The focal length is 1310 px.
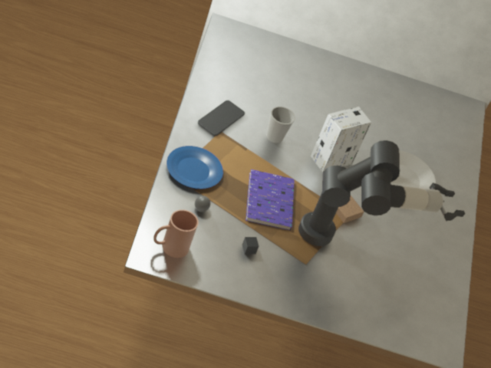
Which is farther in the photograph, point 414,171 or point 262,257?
point 414,171

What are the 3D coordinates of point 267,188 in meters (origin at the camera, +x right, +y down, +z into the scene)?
(0.059, 0.011, 3.548)

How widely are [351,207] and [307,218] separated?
156 millimetres

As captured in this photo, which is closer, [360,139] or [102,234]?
[360,139]

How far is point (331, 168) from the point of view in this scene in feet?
11.047

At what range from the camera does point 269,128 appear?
3.675 m

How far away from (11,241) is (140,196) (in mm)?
509

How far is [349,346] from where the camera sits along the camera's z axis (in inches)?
172.03

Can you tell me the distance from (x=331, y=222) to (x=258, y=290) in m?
0.312

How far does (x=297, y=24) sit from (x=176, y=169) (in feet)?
2.438

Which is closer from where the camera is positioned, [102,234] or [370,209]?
[370,209]

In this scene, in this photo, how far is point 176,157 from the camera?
3.545 meters

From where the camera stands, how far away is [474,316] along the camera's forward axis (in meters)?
4.605

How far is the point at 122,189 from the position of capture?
15.045 feet

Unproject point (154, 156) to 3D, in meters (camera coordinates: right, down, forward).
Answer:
(-0.329, -0.099, 4.734)

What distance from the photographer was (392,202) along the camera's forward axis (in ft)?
10.676

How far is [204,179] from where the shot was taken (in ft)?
11.562
